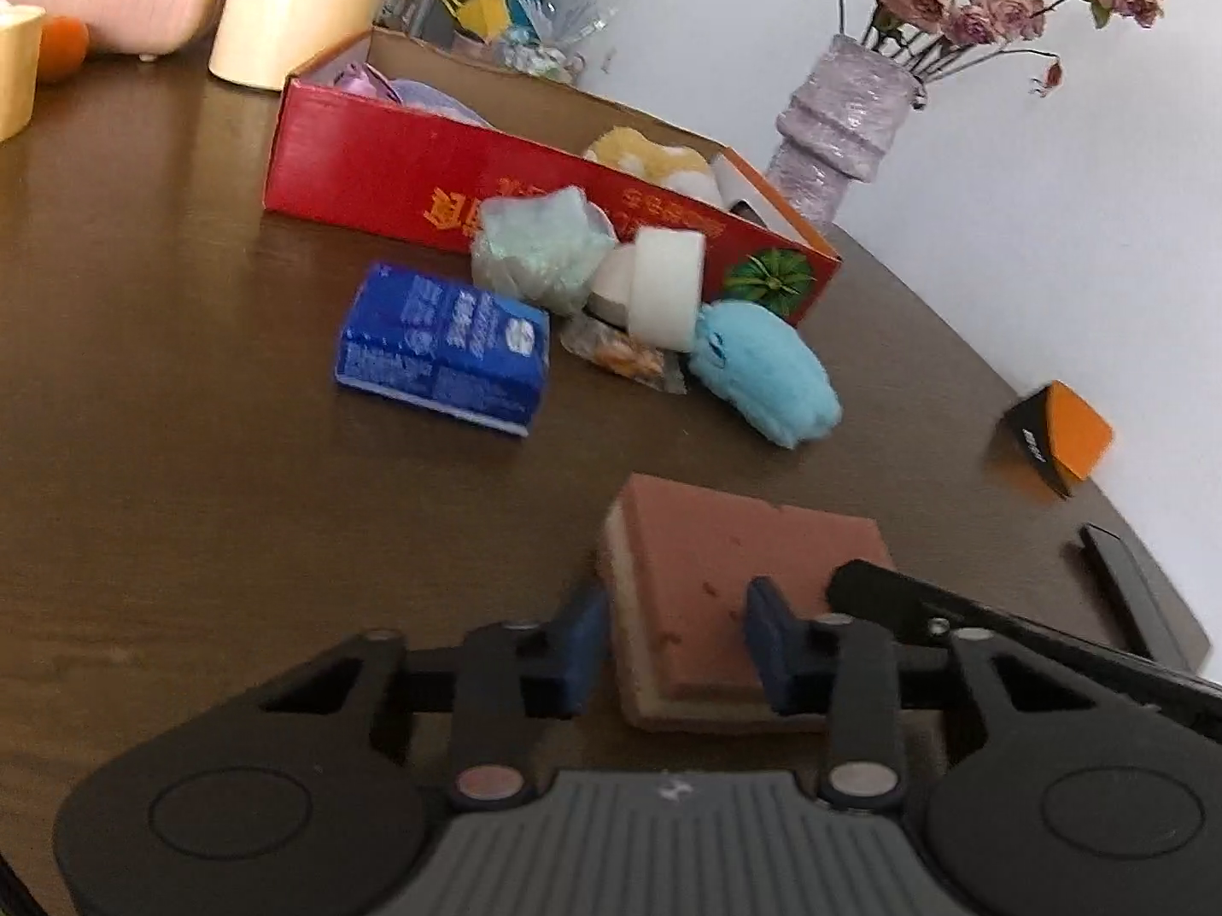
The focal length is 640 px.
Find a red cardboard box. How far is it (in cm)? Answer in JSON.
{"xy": [358, 162], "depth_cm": 25.5}
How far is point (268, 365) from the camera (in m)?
0.192
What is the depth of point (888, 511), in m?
0.318
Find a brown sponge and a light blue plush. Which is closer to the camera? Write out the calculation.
Brown sponge: at (681, 555), depth ≈ 17.3 cm
Light blue plush: at (751, 358), depth ≈ 30.0 cm
Comparison: 17.3 < 30.0
Answer: brown sponge
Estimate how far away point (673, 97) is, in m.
1.443
